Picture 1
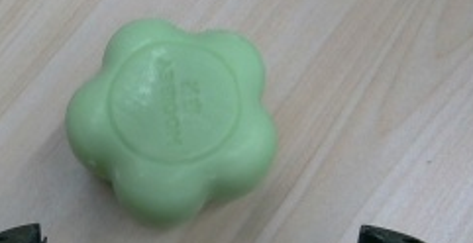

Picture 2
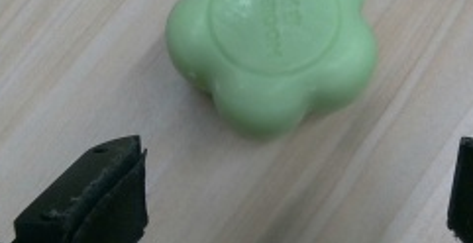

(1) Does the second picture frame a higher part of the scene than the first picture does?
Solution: no
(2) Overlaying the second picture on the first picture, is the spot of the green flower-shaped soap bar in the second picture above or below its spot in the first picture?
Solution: above
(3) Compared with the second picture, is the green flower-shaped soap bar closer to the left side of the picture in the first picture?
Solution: yes
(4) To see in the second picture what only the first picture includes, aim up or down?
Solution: up
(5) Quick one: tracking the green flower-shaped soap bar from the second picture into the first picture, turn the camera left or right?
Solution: left
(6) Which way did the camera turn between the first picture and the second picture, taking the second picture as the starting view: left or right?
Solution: right
